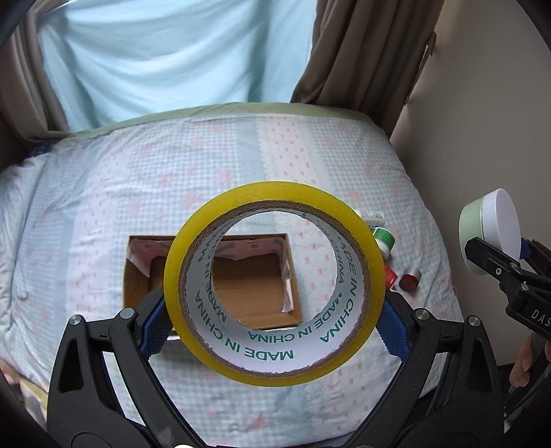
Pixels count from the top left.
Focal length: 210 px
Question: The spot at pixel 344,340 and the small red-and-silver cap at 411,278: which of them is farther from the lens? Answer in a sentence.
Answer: When the spot at pixel 344,340 and the small red-and-silver cap at 411,278 are compared by camera distance, the farther is the small red-and-silver cap at 411,278.

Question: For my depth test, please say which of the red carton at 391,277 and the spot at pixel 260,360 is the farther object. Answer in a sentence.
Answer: Of the red carton at 391,277 and the spot at pixel 260,360, the more distant from the viewpoint is the red carton at 391,277.

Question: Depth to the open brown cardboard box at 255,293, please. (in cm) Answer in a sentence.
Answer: The estimated depth of the open brown cardboard box at 255,293 from the camera is 42.0 cm.

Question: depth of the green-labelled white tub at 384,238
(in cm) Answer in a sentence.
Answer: The scene depth at the green-labelled white tub at 384,238 is 44.7 cm.

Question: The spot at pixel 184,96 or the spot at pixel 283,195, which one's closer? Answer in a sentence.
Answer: Weighing the spot at pixel 283,195 against the spot at pixel 184,96 for camera distance, the nearer is the spot at pixel 283,195.

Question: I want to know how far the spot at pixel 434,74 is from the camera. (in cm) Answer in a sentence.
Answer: The distance from the camera to the spot at pixel 434,74 is 53.4 cm.

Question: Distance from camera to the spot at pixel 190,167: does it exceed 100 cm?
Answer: No.

